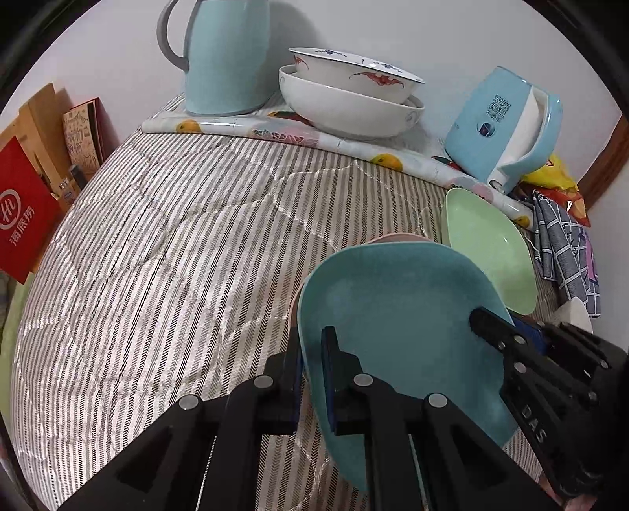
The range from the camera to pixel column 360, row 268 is 14.0 cm.
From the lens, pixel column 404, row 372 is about 13.3 cm away.
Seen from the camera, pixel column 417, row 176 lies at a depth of 25.4 cm.
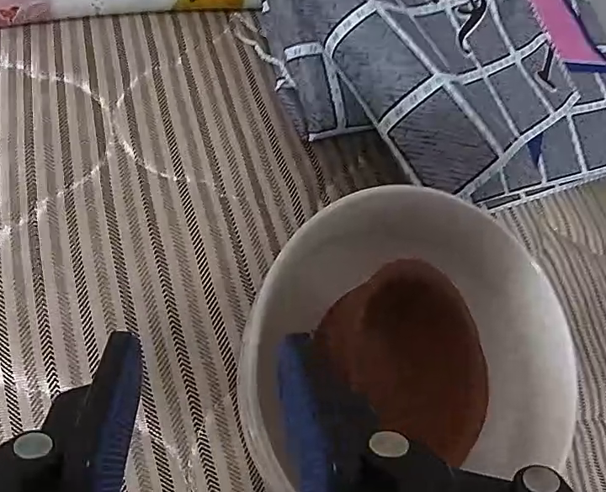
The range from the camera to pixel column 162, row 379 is 17.5 cm.
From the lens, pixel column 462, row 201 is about 17.6 cm away.
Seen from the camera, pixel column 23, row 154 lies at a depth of 19.0 cm.
